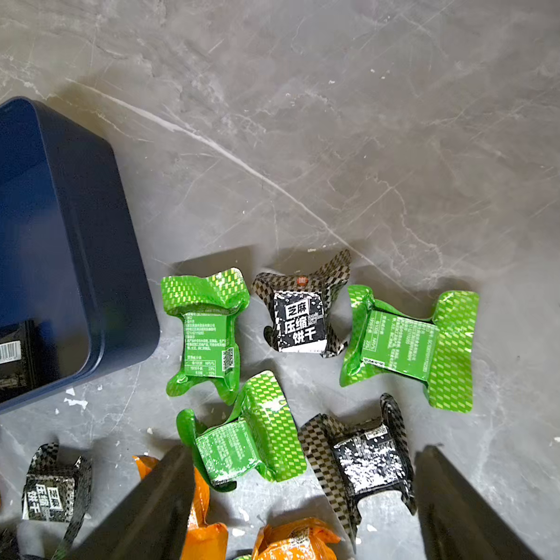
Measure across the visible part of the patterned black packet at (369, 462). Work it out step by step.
Physical span ≈ 5.8 cm
Edges: (321, 486), (407, 444)
Span in pixels = √((407 - 321)² + (486 - 444)²) = 96 px
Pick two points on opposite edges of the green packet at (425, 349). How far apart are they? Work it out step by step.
Physical span ≈ 7.7 cm
Edges: (349, 344), (470, 352)
Span in pixels = √((470 - 349)² + (352 - 344)²) = 121 px
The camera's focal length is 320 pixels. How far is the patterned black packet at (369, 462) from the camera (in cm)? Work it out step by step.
Distance from the camera = focal length × physical span / span in pixels = 320 × 5.8 / 96 = 19.3 cm
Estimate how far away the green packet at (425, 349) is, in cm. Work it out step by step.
Distance from the camera = focal length × physical span / span in pixels = 320 × 7.7 / 121 = 20.4 cm
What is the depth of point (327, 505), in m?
0.221
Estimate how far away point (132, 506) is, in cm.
7.0
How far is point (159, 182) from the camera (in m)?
0.258
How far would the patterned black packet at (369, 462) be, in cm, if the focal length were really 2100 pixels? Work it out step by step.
Distance from the camera = focal length × physical span / span in pixels = 2100 × 5.8 / 96 = 126.9 cm
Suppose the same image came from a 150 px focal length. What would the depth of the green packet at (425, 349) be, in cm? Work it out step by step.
Distance from the camera = focal length × physical span / span in pixels = 150 × 7.7 / 121 = 9.5 cm
